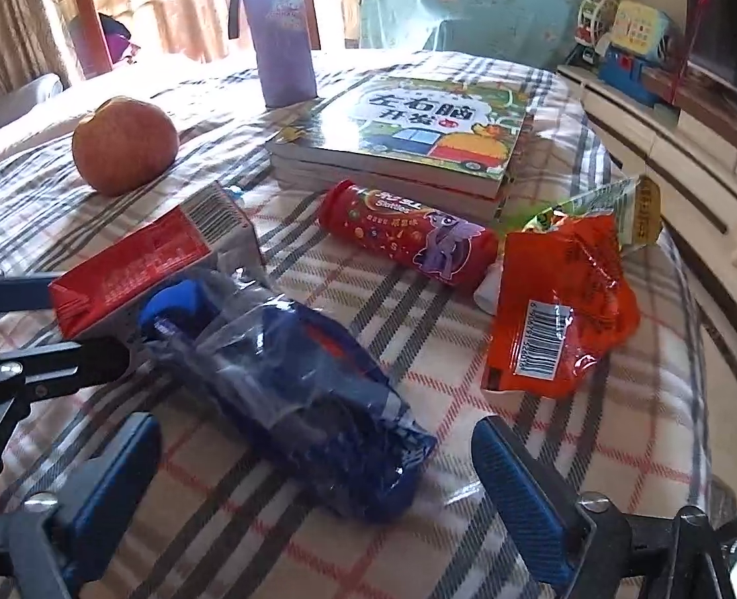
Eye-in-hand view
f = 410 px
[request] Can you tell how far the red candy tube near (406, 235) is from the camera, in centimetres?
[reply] 18.6cm.
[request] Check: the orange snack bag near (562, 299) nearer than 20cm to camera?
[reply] yes
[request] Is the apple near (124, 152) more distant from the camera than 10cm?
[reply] yes
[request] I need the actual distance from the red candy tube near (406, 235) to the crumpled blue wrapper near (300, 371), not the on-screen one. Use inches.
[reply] Approximately 3.9in.
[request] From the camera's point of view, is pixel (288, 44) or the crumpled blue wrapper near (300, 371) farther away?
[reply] The farther one is pixel (288, 44).
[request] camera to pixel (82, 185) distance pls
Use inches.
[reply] Looks like 12.1in.
